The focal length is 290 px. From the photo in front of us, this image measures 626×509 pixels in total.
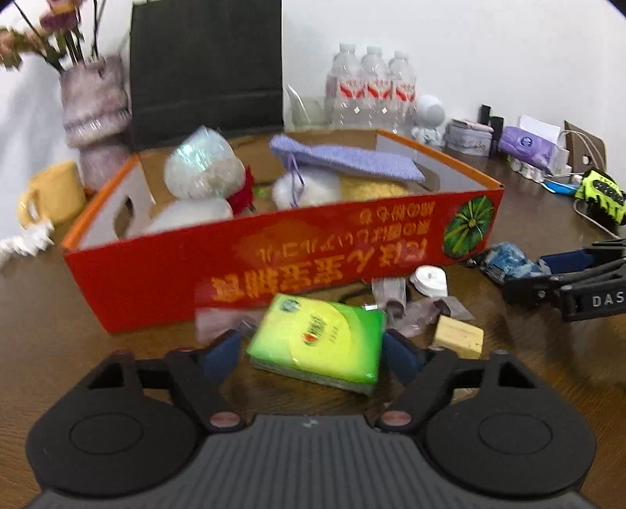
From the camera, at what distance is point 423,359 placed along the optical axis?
104 mm

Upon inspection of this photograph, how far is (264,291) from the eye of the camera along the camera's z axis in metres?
0.185

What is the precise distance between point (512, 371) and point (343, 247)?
127 millimetres

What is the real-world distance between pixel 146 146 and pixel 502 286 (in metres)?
0.512

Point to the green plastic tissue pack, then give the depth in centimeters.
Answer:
(319, 341), 14.5 centimeters

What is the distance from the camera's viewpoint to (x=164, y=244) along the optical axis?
14.2 centimetres

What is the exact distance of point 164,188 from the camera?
0.330 metres

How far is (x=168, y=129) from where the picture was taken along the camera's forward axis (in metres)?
0.398

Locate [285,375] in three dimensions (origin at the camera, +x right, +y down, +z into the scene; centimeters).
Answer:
(-1.4, 5.9, 14.5)

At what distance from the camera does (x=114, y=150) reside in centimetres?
39.6

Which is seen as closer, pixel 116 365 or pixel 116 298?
pixel 116 365

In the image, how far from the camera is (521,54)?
21.26 inches

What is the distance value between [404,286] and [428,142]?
0.542 metres

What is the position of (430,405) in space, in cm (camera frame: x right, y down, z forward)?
(3.1, 3.7, 6.5)

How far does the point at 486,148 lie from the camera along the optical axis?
24.35 inches

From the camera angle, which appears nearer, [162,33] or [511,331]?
[511,331]

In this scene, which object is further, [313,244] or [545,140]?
[545,140]

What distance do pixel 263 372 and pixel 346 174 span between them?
19.7 cm
